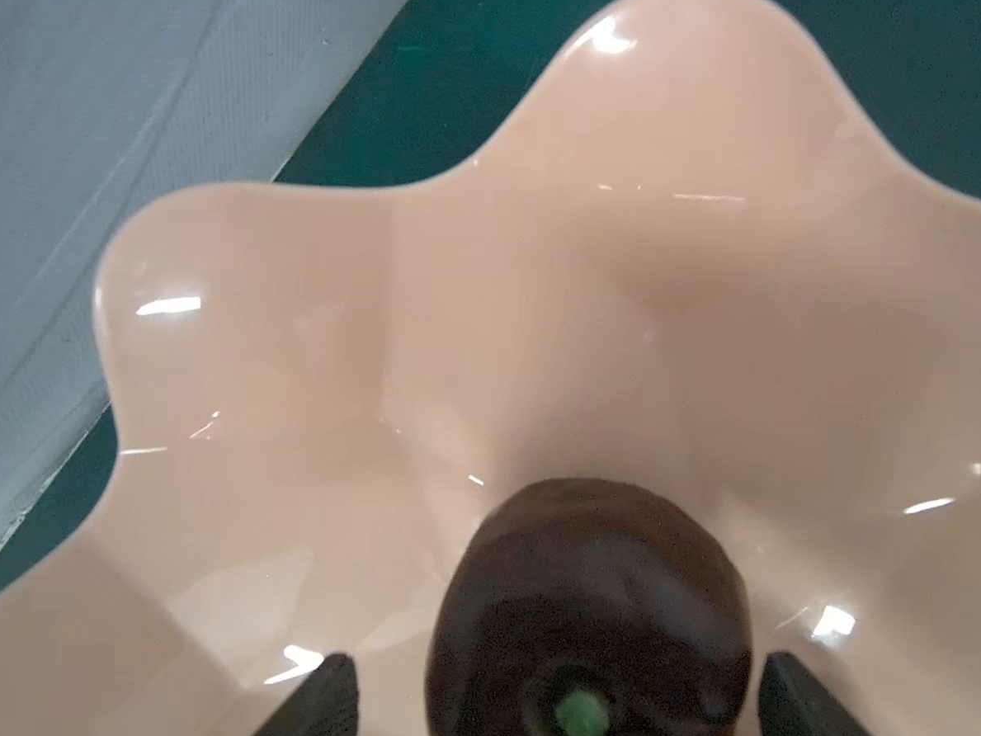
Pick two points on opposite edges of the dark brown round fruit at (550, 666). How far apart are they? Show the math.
True span ≈ 5.0 cm
Edge pixels: (433, 634), (737, 718)
Span in pixels = √((737 − 433)² + (718 − 634)²) = 315 px
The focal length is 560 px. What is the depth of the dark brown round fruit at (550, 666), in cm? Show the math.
Distance = focal length × true span ÷ span in pixels = 560 × 5.0 ÷ 315 = 8.9 cm
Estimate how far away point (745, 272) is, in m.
0.113
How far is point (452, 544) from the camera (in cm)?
13.9
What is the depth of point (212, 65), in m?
0.179
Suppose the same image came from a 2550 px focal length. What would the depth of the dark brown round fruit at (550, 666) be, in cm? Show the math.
Distance = focal length × true span ÷ span in pixels = 2550 × 5.0 ÷ 315 = 40.5 cm
